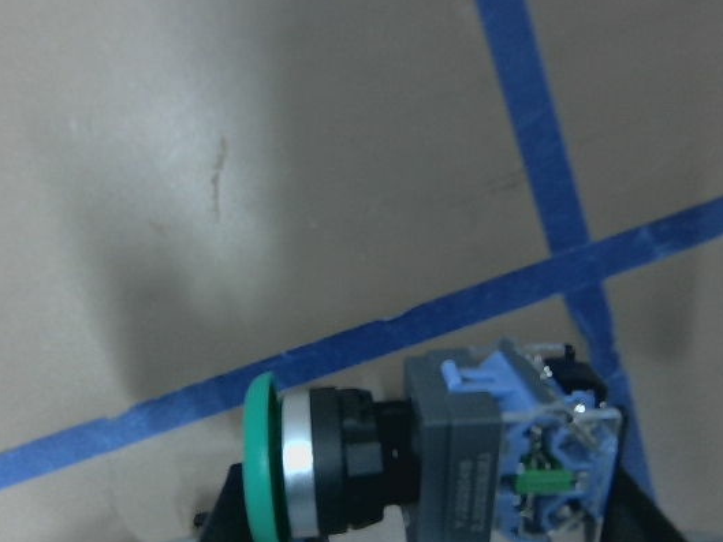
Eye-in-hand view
i need the depth for pixel (442, 343)
a) 30 cm b) 16 cm
Answer: b
Pixel (347, 493) is how far from pixel (634, 52)?
a) 11 cm b) 24 cm c) 16 cm
Answer: a
Find the depth of pixel (347, 493).
a) 17 cm b) 12 cm
Answer: b
